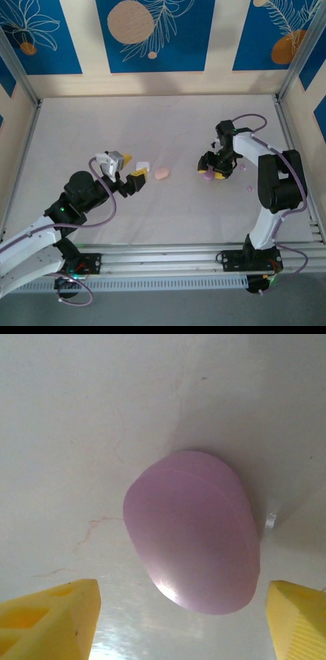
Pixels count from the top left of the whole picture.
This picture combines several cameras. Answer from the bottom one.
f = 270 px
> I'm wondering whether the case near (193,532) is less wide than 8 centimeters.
yes
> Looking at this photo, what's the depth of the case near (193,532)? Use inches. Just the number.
3.3
